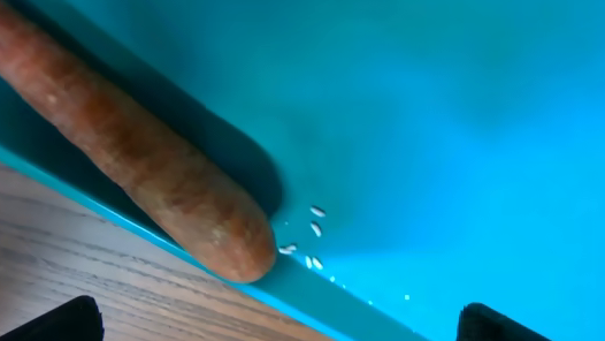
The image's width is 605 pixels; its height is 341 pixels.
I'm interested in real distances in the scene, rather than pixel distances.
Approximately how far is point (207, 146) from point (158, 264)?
0.201ft

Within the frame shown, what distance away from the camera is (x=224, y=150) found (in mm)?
129

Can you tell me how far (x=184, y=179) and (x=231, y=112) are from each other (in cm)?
2.8

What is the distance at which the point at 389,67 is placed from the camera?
0.398ft

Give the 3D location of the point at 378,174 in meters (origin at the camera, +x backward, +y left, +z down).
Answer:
(-0.140, -0.028, 0.002)

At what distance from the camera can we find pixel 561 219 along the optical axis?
159 mm

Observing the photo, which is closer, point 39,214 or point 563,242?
point 39,214

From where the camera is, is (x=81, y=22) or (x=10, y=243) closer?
(x=81, y=22)

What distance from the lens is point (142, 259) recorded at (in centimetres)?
15.1

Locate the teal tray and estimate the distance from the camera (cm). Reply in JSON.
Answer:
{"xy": [464, 114], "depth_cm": 13.2}

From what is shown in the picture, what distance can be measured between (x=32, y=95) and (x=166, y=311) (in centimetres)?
11.2

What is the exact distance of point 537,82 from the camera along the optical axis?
0.423ft

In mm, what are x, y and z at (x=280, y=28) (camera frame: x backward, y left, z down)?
(-112, 7, -42)

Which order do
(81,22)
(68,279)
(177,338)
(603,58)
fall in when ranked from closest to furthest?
(81,22), (603,58), (68,279), (177,338)

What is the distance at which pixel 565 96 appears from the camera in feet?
0.434

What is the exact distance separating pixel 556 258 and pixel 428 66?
114mm

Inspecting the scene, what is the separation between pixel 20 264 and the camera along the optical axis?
5.77 inches

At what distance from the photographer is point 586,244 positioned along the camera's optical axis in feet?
0.552
